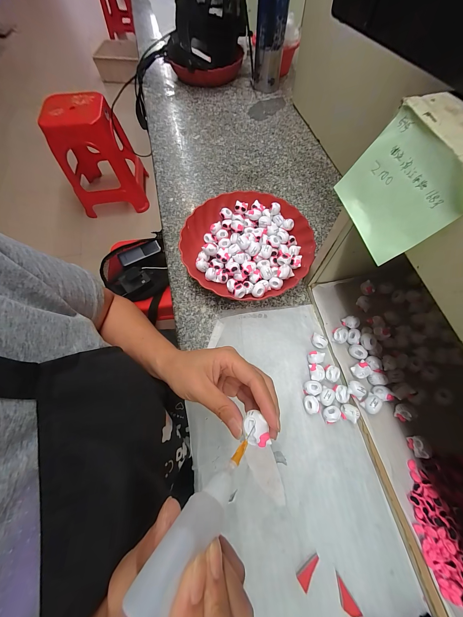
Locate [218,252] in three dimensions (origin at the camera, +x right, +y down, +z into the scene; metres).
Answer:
(-0.022, -0.103, 0.409)

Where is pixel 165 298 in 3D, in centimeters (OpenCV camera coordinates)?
(-20.0, -3.0, 69.5)

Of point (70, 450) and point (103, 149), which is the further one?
point (103, 149)

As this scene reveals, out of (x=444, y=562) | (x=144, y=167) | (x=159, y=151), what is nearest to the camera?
(x=444, y=562)

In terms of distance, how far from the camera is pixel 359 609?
24.3cm

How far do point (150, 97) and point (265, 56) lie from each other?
0.375m

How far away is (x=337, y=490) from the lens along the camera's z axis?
0.288m

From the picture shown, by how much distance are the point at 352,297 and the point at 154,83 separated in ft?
3.157

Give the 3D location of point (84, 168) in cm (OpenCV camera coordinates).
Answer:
(-104.6, -100.6, 163.1)

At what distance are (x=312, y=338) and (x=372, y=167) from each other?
0.247m

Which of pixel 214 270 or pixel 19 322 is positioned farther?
pixel 214 270

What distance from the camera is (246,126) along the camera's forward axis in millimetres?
638

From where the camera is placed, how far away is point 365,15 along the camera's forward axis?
0.650 ft

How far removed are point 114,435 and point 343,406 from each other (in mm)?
297

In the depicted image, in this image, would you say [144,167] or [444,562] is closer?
[444,562]

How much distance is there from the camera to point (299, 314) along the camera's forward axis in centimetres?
39.0

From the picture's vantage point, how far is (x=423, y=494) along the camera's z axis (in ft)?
0.868

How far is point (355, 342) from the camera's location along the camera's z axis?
337 mm

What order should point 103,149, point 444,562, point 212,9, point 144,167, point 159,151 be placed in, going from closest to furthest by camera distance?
point 444,562 < point 159,151 < point 212,9 < point 103,149 < point 144,167

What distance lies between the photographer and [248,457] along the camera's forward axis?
305 mm

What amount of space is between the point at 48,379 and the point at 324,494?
0.343 meters

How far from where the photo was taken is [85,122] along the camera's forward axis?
1.144 m

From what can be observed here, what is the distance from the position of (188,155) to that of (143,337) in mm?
544
